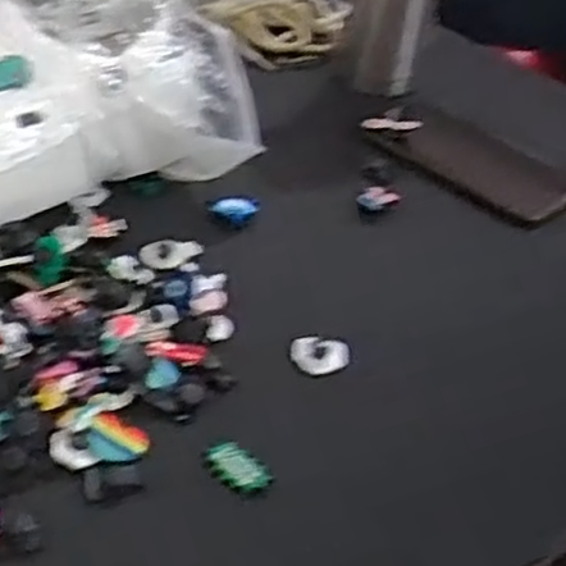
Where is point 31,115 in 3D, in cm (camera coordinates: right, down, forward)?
(-14.9, -10.0, 52.8)

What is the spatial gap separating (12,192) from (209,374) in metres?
0.170

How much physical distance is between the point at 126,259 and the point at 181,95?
114mm

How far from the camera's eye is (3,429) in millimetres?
428

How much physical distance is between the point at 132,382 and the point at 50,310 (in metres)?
0.063

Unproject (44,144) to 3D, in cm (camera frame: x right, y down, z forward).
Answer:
(-14.3, -8.4, 53.4)

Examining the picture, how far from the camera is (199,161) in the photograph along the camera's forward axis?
0.585 m

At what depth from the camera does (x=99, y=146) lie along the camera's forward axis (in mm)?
563

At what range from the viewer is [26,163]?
53.0 cm

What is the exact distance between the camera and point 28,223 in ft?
1.775

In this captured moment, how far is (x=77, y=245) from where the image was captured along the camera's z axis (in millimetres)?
541

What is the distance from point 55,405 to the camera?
1.443ft

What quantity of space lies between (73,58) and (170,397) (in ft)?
0.719

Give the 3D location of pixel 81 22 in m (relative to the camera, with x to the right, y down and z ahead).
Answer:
(-0.126, -0.162, 0.557)

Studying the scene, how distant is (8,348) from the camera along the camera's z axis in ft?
1.536

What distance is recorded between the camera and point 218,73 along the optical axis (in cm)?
58.3
